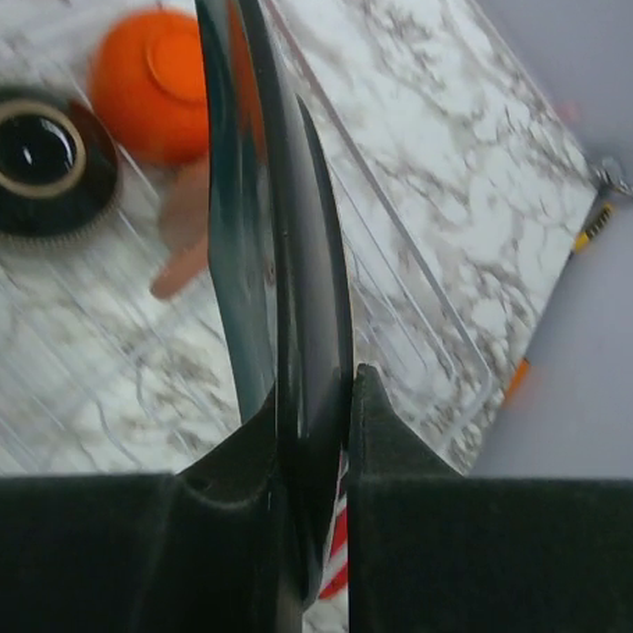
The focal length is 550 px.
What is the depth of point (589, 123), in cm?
68.8
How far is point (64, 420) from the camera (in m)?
0.393
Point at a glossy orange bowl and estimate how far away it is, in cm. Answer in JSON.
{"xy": [148, 89], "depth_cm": 35.8}
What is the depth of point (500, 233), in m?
0.632
